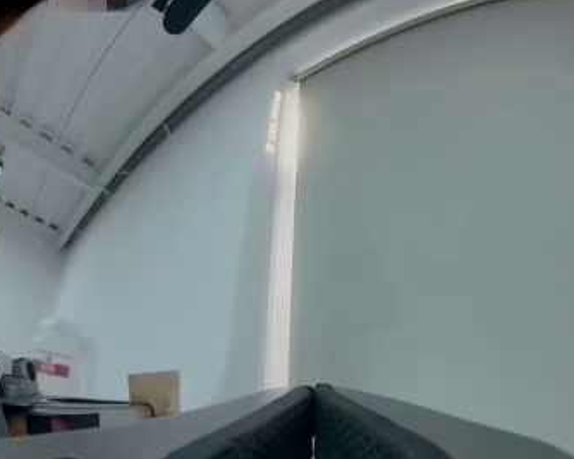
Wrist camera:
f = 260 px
**I'd like to know how much farther the spot at pixel <258, 30> is than the spot at pixel <492, 298> from where the camera is. Report lengths in centimeters. Round it.**
About 84 centimetres.

**I'd like to know how much farther the spot at pixel <305, 57> is than the spot at pixel <282, 293> from where the camera is. Report lengths in centimeters. Round it.**
About 56 centimetres.

**I'd like to know how much farther the spot at pixel <384, 167> is than the spot at pixel <339, 281> from where the camera is. Report lengths in centimeters. Round it.**
About 9 centimetres.

**Range to the spot at pixel <267, 239>? Report lengths in centimeters. Round it.**
About 72 centimetres.

**Measure the straight-line distance from the spot at pixel <282, 293> to the spot at pixel <267, 239>. Report lengths in centimeters. Round it.**
About 15 centimetres.

**Measure the spot at pixel <305, 57> to the spot at pixel <384, 167>, straight line. Report lengths in centimeters. Round it.**
About 92 centimetres.

